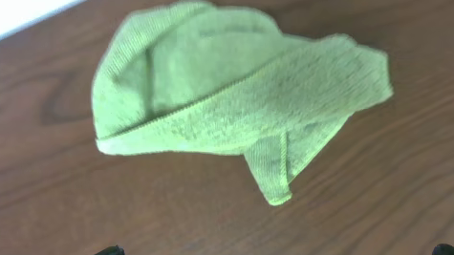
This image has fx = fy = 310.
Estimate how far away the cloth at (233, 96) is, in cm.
24.2
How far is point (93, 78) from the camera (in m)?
0.273
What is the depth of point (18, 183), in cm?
26.6
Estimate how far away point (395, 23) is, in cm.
25.5
